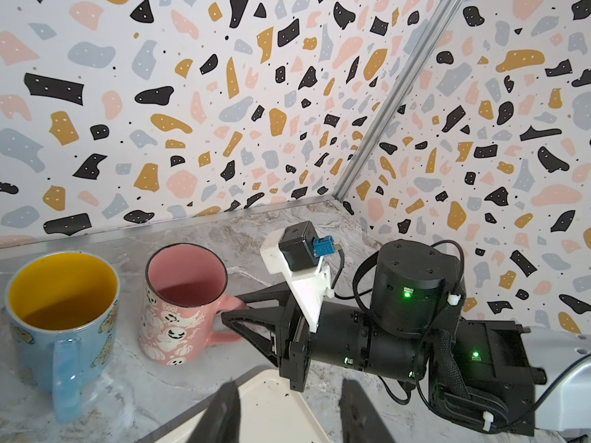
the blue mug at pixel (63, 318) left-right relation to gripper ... Left
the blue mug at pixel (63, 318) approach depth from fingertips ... 189mm
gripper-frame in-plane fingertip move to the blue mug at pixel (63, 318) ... 239mm to the left; 136mm down
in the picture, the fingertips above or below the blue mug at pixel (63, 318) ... Below
